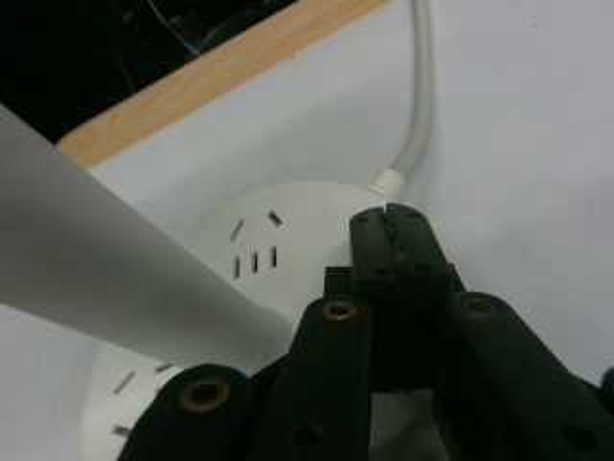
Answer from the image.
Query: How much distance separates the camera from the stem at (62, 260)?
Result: about 66 millimetres
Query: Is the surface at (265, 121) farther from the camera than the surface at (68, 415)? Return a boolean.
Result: true
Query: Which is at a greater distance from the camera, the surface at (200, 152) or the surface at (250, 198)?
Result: the surface at (200, 152)
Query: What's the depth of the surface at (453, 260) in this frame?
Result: about 135 millimetres
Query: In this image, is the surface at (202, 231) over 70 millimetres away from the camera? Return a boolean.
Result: true
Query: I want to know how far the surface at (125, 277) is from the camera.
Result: about 75 millimetres
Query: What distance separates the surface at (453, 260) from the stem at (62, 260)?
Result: about 110 millimetres
